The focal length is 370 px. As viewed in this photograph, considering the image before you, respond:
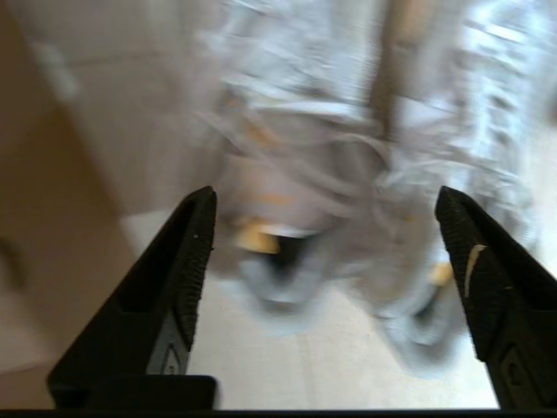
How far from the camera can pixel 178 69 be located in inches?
10.34

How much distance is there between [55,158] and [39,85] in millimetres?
51

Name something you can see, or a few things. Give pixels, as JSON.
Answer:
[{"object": "shoes", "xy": [295, 146]}]

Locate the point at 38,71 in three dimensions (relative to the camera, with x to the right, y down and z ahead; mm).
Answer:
(-159, -91, 254)

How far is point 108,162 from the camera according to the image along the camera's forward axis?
28.8cm

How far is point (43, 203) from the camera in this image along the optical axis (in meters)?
0.288

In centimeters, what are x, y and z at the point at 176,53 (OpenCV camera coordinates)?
(-6.9, -10.6, 25.7)

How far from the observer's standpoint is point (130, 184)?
29.6 centimetres

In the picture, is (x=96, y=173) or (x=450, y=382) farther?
(x=450, y=382)

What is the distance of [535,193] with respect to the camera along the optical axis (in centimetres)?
31.1

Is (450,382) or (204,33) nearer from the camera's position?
(204,33)

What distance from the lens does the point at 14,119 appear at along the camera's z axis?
0.860ft

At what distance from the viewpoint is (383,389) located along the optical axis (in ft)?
1.294

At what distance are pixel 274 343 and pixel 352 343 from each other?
78 mm

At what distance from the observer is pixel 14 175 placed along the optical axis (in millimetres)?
277

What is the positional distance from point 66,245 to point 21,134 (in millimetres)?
88
